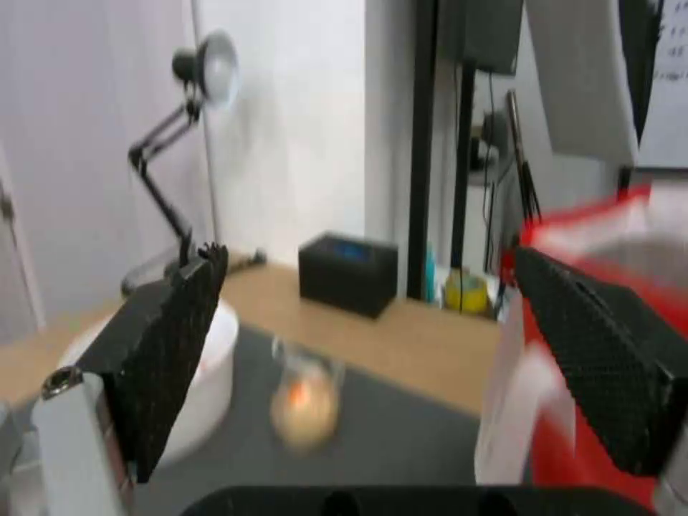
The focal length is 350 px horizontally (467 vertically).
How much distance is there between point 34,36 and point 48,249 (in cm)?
41.3

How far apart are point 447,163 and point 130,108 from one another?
42.87 inches

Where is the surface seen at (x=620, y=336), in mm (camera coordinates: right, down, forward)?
(61, 13, 77)

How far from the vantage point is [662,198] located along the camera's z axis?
26.5cm

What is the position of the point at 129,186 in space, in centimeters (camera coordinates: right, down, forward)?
(-71.6, -18.1, 115.3)

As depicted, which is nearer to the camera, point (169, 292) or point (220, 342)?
point (169, 292)

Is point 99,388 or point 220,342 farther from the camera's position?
point 220,342

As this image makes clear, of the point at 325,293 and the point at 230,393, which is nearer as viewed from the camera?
the point at 230,393

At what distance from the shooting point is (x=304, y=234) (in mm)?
942

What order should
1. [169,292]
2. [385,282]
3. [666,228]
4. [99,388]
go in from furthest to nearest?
1. [385,282]
2. [666,228]
3. [169,292]
4. [99,388]

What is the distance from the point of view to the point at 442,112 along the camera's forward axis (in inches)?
46.84

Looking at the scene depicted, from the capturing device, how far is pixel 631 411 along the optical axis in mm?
74

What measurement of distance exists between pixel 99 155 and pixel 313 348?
0.87m

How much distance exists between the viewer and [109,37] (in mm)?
1018

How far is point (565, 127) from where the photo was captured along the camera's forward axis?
1582 mm

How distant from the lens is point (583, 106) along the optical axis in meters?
1.43

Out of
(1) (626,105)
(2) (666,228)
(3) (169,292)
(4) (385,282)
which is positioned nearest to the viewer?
(3) (169,292)

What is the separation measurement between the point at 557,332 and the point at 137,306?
115 mm

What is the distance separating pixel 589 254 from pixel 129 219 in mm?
1286

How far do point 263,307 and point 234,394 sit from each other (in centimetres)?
25.0

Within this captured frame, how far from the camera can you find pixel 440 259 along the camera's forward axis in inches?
54.50

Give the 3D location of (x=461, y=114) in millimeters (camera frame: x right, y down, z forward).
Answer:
(429, -401, 1282)

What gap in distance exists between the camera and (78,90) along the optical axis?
3.190 ft
